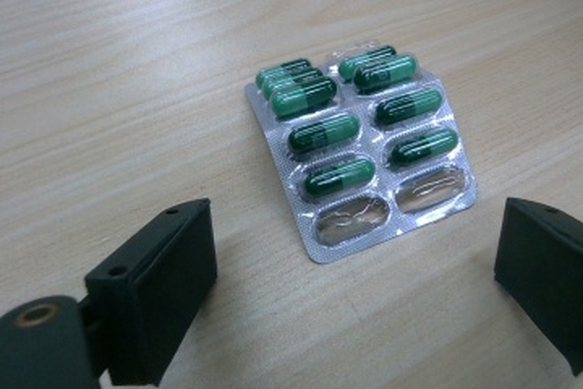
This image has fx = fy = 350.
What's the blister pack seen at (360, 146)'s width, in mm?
Looks like 58 millimetres.

